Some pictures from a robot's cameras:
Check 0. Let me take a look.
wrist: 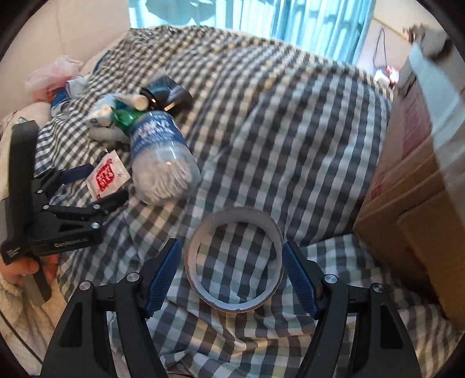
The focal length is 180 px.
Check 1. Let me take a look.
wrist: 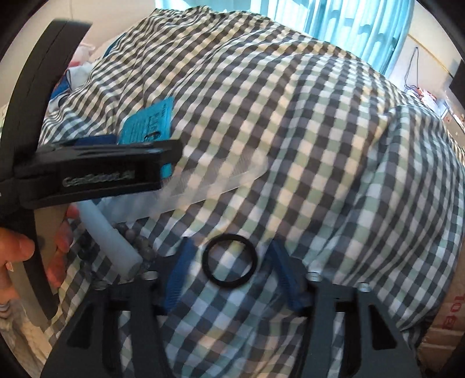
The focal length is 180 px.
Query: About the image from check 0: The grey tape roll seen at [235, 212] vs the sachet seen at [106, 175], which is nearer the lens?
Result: The grey tape roll.
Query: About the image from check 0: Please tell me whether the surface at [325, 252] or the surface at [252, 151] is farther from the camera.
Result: The surface at [252, 151].
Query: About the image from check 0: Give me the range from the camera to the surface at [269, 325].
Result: 10.4 cm.
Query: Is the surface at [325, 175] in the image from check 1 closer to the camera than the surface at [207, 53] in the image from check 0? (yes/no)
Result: Yes.
